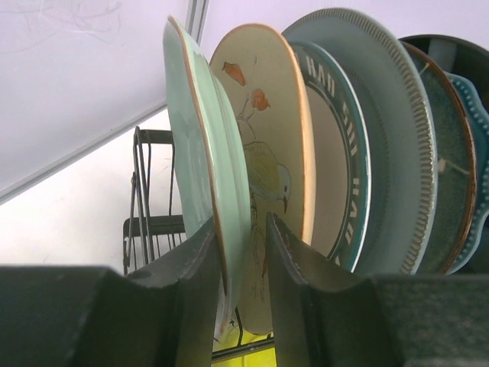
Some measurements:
Query: Hit the dish rack at <145, 227> sideways toward the nearest side edge of the frame. Which way is that, left or right? Answer in JSON.
Result: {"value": "left"}
Query: To slide the dish rack at <145, 227> away from the centre of the photo, which side of it should I push, right or left? Answer in JSON.
Result: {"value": "right"}
